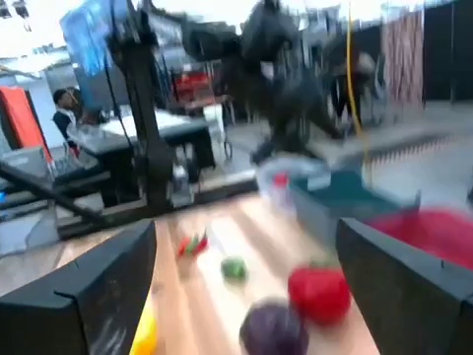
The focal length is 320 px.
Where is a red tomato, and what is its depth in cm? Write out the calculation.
Pixel: (318, 292)
Endpoints: (319, 269), (319, 324)
Size in pixels = 324 - 269 = 55 px
Physical size ≈ 6.0 cm
Depth = focal length * physical size / size in pixels = 320 * 6.0 / 55 = 34.9 cm
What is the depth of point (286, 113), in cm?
46.1
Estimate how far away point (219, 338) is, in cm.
35.8
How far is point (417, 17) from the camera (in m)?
4.173
